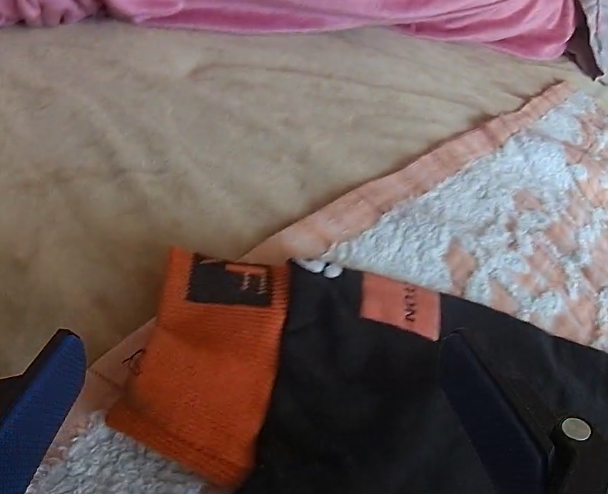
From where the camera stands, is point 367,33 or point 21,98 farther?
point 367,33

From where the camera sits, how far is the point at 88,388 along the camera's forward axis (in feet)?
0.44

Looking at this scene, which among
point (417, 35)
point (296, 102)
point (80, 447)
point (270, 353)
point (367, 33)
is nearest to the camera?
point (80, 447)

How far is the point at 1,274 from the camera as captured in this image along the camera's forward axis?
147 mm

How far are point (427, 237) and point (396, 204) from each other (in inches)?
0.98

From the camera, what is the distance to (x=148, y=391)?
126 millimetres

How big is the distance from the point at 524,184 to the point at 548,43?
35.9 cm

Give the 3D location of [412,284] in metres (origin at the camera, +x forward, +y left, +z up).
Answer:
(0.202, -0.051, -0.018)

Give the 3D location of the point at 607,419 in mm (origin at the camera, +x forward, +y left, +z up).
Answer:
(190, -172, -99)

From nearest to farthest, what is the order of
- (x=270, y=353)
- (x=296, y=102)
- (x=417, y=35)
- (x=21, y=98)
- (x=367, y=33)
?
(x=270, y=353) → (x=21, y=98) → (x=296, y=102) → (x=367, y=33) → (x=417, y=35)

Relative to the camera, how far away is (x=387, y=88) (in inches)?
12.30

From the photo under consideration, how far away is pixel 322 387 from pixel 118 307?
8.3 centimetres

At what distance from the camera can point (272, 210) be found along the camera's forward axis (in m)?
0.21

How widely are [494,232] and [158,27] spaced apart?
0.27 metres

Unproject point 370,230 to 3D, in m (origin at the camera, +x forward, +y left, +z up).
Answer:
(0.221, -0.034, 0.008)

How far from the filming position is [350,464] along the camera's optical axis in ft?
0.46

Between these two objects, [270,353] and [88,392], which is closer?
[88,392]

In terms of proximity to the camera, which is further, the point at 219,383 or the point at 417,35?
the point at 417,35

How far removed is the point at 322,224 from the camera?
21.4 cm

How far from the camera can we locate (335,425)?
0.15m

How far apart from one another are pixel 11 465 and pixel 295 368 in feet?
0.35

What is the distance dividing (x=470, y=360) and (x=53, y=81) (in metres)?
0.25

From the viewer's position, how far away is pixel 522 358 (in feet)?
0.65
